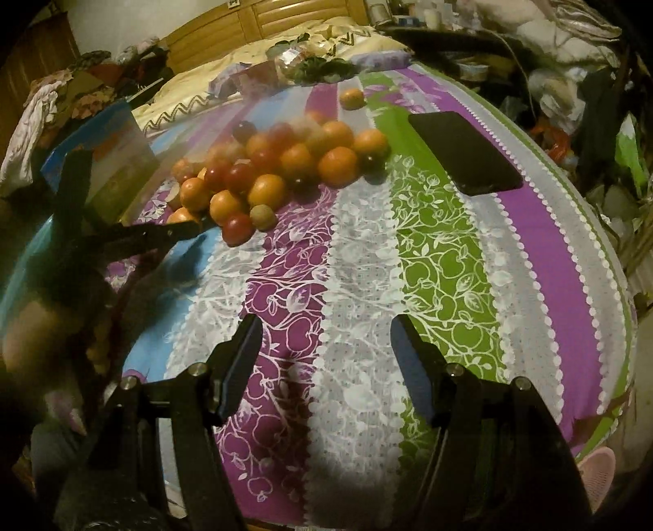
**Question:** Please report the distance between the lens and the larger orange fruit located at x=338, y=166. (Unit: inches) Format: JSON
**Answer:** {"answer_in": 8.7}

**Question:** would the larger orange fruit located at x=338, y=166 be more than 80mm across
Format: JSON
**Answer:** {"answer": false}

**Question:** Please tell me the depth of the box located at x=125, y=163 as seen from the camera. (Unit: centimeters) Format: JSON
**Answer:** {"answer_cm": 29.1}

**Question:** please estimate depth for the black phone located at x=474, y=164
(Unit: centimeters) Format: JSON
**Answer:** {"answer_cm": 19.8}

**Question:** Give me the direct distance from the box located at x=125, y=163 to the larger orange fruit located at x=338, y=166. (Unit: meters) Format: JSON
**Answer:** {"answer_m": 0.347}

